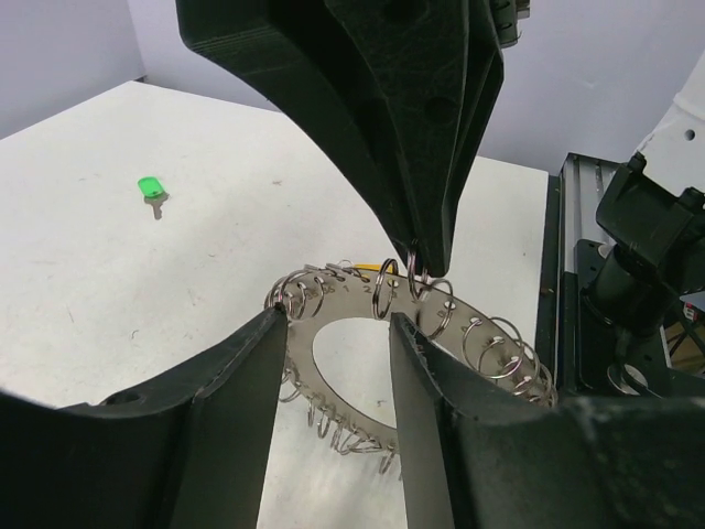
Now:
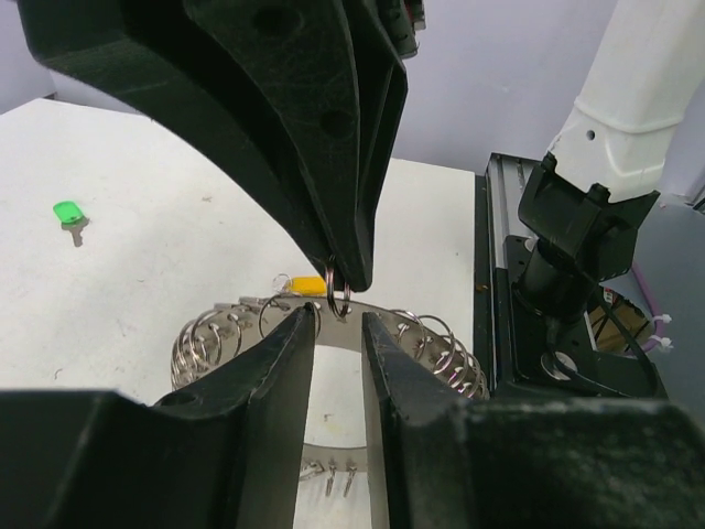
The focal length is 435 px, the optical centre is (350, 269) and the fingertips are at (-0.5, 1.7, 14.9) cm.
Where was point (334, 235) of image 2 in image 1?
[420, 219]
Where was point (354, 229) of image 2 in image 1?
[440, 215]
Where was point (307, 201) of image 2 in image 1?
[398, 184]
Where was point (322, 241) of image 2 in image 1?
[407, 225]
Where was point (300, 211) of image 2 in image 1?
[389, 193]
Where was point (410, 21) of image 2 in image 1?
[515, 10]
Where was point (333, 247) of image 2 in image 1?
[417, 231]
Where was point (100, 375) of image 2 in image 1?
[171, 339]
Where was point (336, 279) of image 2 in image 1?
[416, 263]
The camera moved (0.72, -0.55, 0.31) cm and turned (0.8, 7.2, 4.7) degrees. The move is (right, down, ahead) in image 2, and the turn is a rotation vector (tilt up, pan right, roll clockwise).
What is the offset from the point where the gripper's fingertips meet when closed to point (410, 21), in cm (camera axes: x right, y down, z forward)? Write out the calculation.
In image 1: (515, 10)
Lens distortion: too large to triangulate
Depth ≈ 13.1 cm
Right of the camera = (x - centre x) · depth / focal length = (410 - 350) · 13.1 / 435 = 1.8 cm
Down from the camera = (y - centre y) · depth / focal length = (21 - 269) · 13.1 / 435 = -7.5 cm
Offset = (right, down, depth) - fingertips = (1.8, -7.5, 13.1) - (-0.5, 1.7, 14.9) = (2.3, -9.2, -1.8) cm
Would closing now pinch that exact spot? no
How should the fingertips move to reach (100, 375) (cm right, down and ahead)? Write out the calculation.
In image 1: (171, 339)
Lens distortion: small, but the parallax is too slight for a reliable depth
Depth ≈ 33.0 cm
Right of the camera ≈ -19.2 cm
Down from the camera ≈ 8.1 cm
Offset = (right, down, depth) - fingertips = (-19.2, 8.1, 33.0) - (-0.5, 1.7, 14.9) = (-18.7, 6.4, 18.1) cm
Would closing now pinch that exact spot? no
